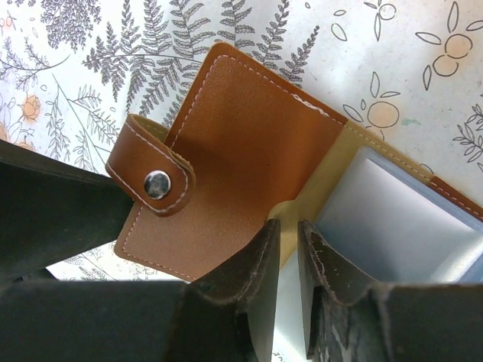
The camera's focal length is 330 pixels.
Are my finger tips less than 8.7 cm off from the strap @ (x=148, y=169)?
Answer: Yes
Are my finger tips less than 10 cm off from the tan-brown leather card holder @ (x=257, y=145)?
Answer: Yes
